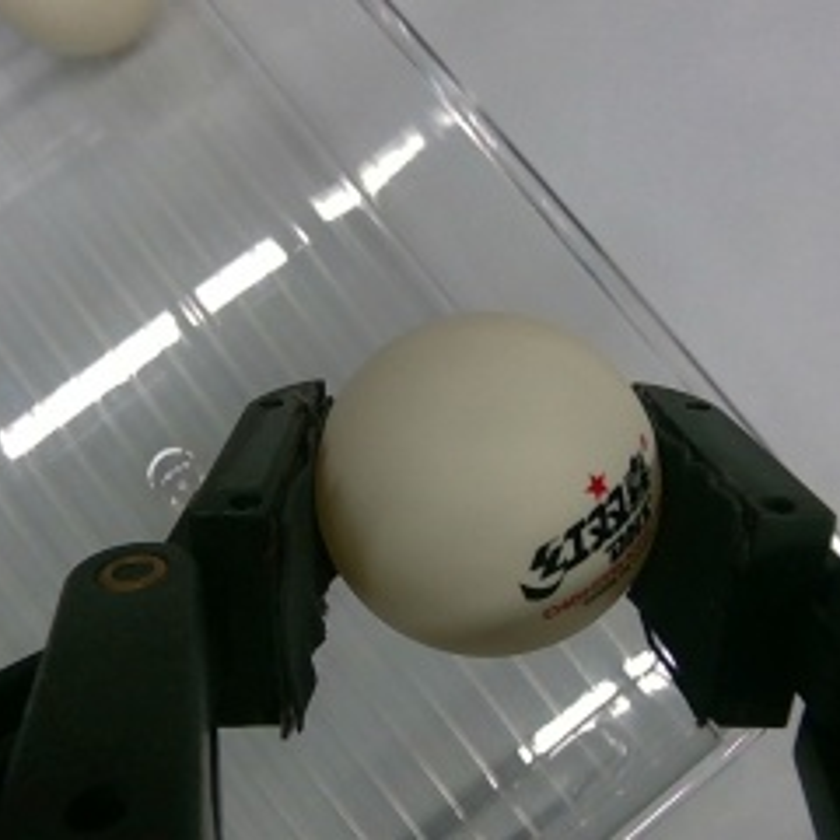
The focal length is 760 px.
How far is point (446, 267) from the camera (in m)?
0.186
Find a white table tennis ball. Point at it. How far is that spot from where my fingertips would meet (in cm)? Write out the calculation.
Where the fingertips would meet: pixel (471, 470), depth ~ 11.4 cm
White table tennis ball: pixel (484, 488), depth ~ 7.9 cm
Forward = object depth - fingertip depth = 7.9 - 11.4 = -3.5 cm
Right of the fingertips ~ -0.1 cm
Down from the fingertips ~ 0.0 cm
Distance = sqrt(forward**2 + right**2 + down**2) = sqrt((-3.5)**2 + (-0.1)**2 + 0.0**2) = 3.5 cm
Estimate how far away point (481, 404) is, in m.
0.082
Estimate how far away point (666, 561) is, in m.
0.089
